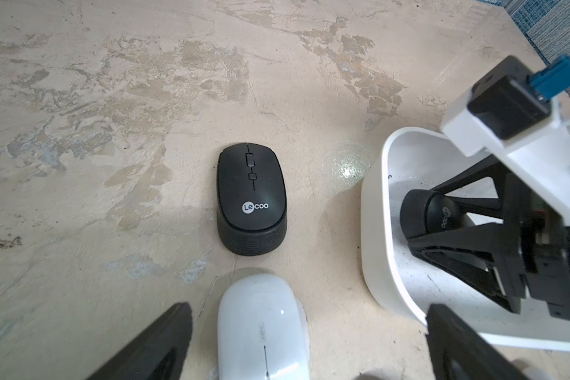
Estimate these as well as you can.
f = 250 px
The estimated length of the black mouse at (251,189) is 9.5 cm.
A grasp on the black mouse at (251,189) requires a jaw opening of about 5.4 cm.
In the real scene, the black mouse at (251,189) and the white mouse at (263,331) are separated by 9.6 cm, point to point.
